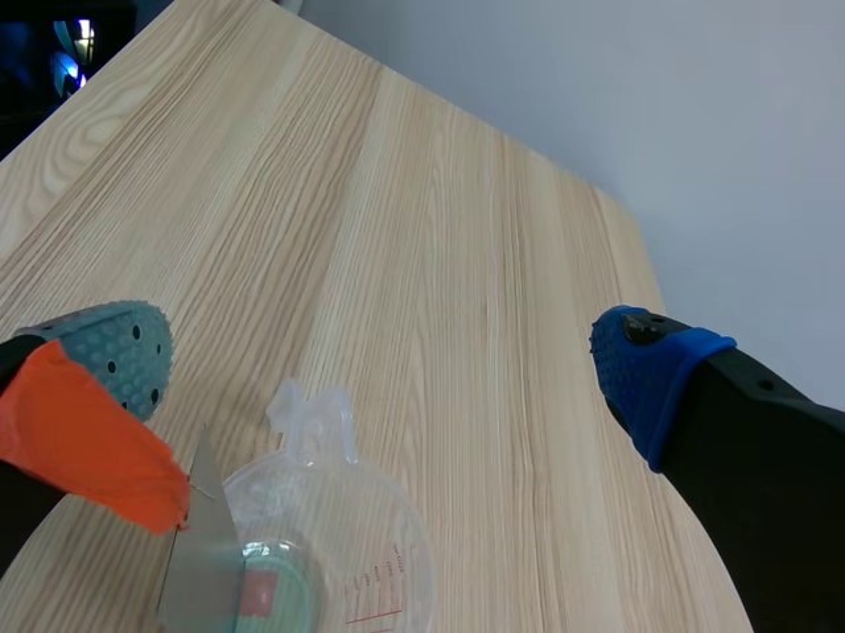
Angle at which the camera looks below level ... 43°
